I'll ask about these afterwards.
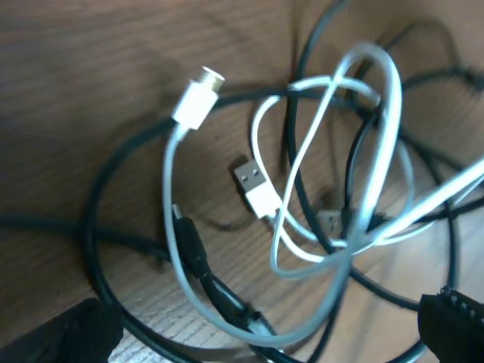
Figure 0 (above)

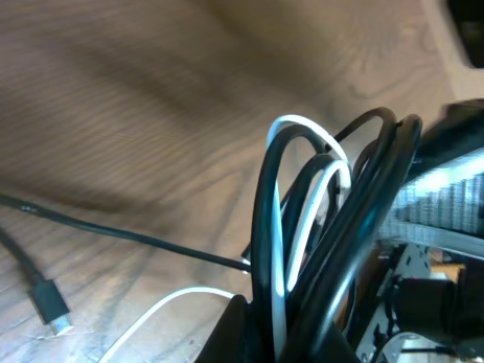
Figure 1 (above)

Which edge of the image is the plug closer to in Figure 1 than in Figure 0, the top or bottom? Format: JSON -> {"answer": "bottom"}
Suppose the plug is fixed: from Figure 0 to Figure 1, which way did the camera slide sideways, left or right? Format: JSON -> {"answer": "right"}
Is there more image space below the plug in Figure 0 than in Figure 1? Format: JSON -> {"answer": "yes"}
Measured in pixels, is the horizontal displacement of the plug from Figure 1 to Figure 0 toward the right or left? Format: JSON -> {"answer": "right"}
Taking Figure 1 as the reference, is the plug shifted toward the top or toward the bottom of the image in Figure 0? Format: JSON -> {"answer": "toward the top"}
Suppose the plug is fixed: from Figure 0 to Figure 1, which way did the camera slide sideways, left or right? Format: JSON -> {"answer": "right"}
